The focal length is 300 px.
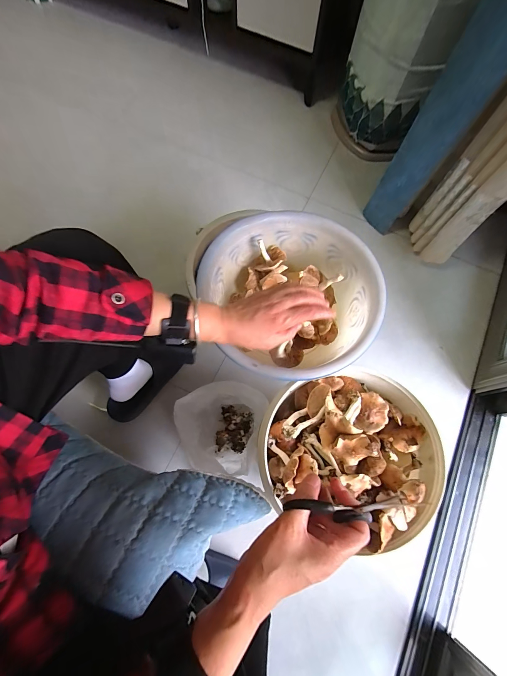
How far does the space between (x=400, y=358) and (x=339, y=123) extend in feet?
3.201

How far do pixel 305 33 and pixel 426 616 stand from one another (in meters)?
1.763

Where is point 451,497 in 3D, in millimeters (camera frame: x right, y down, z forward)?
(504, 411, 718)

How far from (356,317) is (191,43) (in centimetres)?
178.2

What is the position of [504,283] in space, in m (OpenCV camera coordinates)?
(0.784, -0.162, 0.938)

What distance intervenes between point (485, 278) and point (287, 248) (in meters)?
0.736

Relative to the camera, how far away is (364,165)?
3.756 ft

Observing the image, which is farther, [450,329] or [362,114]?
[362,114]

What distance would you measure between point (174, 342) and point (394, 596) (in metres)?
0.760

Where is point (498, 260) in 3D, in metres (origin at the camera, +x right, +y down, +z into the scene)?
(0.780, -0.238, 0.962)

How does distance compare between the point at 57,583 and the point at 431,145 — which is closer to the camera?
the point at 57,583

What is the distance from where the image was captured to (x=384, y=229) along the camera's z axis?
101.4 centimetres

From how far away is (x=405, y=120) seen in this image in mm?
1012

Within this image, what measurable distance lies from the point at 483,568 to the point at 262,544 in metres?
0.845

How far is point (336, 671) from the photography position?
56.7 centimetres

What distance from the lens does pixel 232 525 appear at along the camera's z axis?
417 mm

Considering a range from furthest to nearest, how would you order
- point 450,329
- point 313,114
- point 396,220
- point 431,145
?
point 313,114 > point 396,220 > point 450,329 > point 431,145

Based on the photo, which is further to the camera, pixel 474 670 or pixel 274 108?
pixel 274 108

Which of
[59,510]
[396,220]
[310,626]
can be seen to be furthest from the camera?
[396,220]

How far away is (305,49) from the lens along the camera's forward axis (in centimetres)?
115.2

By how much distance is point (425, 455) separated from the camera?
497 mm

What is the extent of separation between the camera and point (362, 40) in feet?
3.173

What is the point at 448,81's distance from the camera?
0.677 meters
